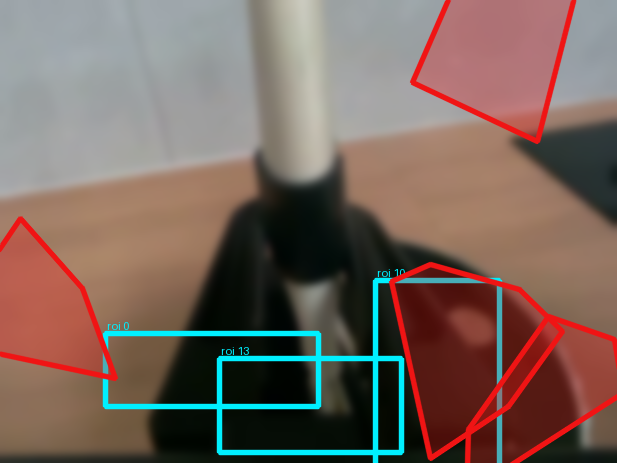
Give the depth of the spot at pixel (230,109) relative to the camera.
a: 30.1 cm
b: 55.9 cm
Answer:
b
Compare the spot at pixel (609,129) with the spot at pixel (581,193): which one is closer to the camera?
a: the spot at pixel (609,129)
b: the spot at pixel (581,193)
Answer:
b
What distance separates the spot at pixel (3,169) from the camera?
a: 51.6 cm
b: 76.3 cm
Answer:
a
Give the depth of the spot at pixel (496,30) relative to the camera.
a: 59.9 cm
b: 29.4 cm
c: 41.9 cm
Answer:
a
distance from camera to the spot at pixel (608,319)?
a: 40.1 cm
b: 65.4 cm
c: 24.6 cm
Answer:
a
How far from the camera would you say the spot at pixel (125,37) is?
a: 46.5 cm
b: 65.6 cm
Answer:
a
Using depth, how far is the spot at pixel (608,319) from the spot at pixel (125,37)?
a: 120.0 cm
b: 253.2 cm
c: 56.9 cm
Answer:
c
